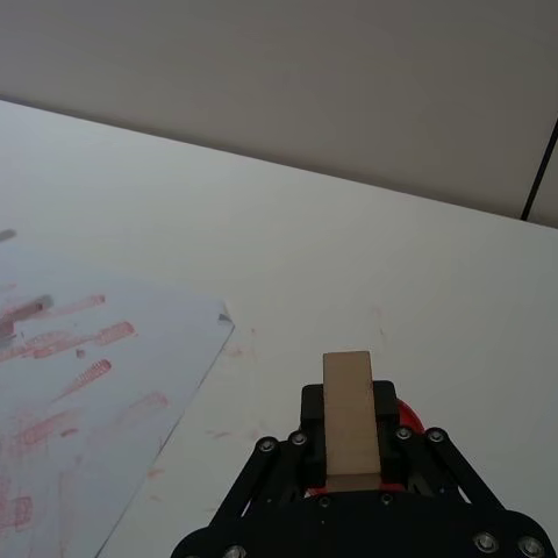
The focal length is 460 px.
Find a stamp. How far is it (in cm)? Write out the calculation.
Pixel: (349, 416)
Edge pixels: (325, 421), (376, 419)
Span in the image = sqrt((376 - 325)**2 + (421 - 419)**2) = 51 px
Real span ~ 1.7 cm
Distance = focal length * real span / span in the image = 460 * 1.7 / 51 = 15.3 cm
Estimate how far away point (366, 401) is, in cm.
15.7
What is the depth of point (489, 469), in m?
0.22
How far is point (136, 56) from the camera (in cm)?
39.5
